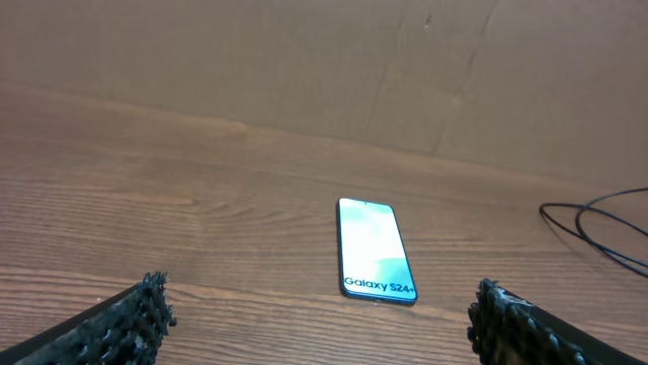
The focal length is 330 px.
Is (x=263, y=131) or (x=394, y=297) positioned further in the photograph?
(x=263, y=131)

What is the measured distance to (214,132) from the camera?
1.760 ft

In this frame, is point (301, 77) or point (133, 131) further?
point (301, 77)

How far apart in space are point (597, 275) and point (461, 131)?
32.2 cm

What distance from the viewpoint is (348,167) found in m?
0.53

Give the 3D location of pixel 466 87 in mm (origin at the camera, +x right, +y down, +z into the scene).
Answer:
(258, -174, 597)

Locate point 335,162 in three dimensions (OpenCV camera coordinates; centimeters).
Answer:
(1.8, -3.3, 53.6)

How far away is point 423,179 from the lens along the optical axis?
54.9 cm

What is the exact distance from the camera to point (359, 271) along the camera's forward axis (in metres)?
0.33

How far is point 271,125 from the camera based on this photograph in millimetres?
608

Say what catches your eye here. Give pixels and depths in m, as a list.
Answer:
- phone (375, 249): 0.357 m

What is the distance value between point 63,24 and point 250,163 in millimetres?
367

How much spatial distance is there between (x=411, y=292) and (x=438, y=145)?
0.41 m

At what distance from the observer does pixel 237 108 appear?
590 millimetres

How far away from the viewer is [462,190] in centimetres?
54.9

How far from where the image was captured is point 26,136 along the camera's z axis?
1.376 feet

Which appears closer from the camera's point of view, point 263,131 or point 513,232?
point 513,232

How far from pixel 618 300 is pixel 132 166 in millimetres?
612
